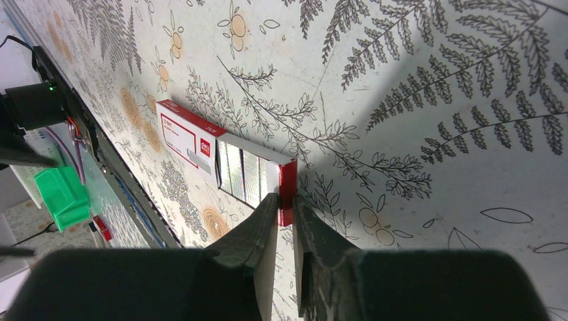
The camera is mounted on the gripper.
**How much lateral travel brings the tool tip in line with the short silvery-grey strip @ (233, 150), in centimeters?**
Left 2.9 centimeters

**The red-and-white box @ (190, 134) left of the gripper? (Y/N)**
Y

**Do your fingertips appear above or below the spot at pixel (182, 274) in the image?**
Above

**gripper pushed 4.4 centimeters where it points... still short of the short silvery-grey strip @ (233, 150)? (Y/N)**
N

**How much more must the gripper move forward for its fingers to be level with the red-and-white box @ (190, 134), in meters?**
0.051 meters

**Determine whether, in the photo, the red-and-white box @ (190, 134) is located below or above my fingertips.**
Above

